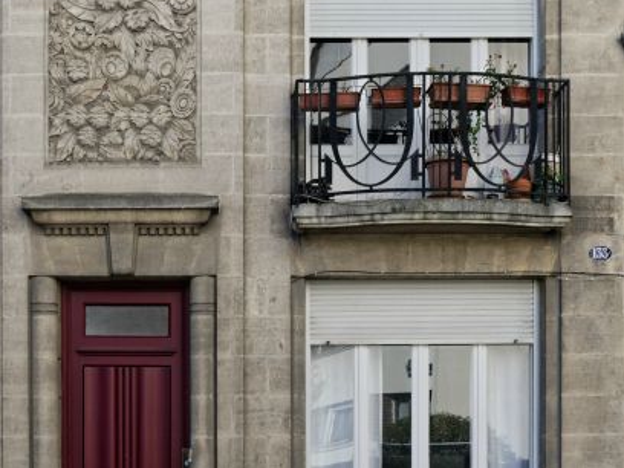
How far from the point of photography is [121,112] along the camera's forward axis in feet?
33.2

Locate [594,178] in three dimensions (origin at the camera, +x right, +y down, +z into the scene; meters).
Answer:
(2.42, -0.48, 10.38)

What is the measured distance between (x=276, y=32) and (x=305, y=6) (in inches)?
15.0

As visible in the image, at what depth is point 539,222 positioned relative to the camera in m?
9.93

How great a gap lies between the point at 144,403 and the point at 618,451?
410 cm

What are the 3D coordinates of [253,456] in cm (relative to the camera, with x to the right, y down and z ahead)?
(-51, 191, 1011)

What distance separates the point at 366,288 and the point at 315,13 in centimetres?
248

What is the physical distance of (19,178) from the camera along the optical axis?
999cm

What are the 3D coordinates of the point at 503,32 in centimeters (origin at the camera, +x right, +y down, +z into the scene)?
(169, -179, 1059)

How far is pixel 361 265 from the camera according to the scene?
400 inches

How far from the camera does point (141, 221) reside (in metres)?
9.99

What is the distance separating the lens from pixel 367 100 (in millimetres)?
10293

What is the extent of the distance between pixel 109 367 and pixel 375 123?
317 centimetres

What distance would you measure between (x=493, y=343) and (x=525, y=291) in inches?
21.1

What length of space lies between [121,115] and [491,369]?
12.9 feet

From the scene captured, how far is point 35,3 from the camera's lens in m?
10.0

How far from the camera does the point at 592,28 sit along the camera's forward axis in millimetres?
10433

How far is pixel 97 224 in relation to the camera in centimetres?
996
